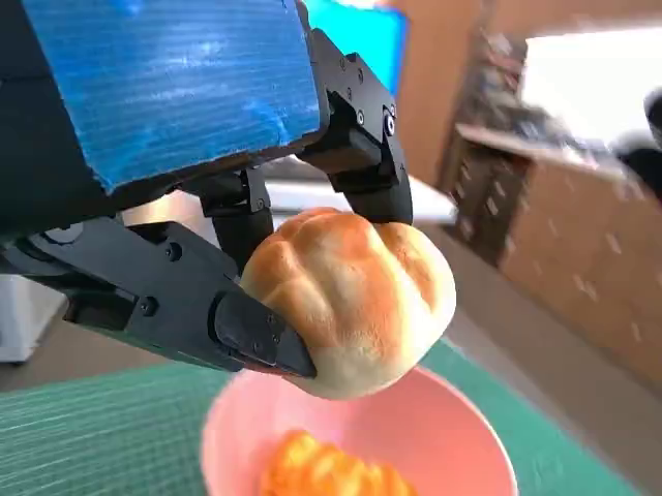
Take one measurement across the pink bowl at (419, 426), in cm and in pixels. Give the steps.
Physical size ~ 19.5 cm
Opposite edges: (203, 431), (493, 431)
Size in pixels = 493 - 203 = 290 px
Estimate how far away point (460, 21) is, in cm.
290.6
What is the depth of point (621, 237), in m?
1.904
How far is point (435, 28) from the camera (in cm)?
289.9
